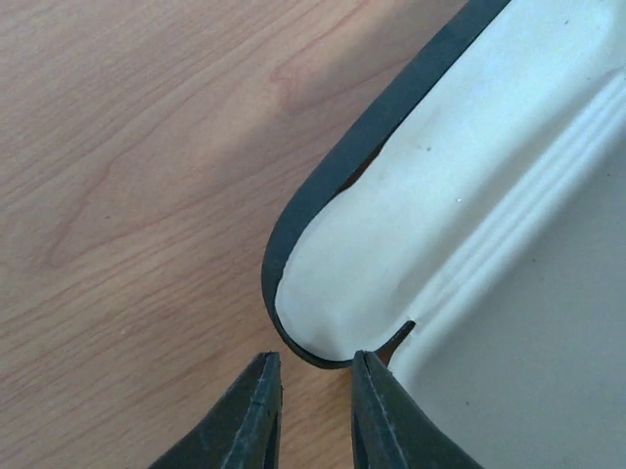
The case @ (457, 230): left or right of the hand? Right.
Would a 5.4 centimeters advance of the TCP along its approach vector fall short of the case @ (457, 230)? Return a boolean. False
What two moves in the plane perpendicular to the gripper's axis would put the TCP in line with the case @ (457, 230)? Right by 4.4 centimeters, then up by 2.3 centimeters.
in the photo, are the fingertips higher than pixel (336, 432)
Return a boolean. True.
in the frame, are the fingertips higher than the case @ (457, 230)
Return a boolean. False.
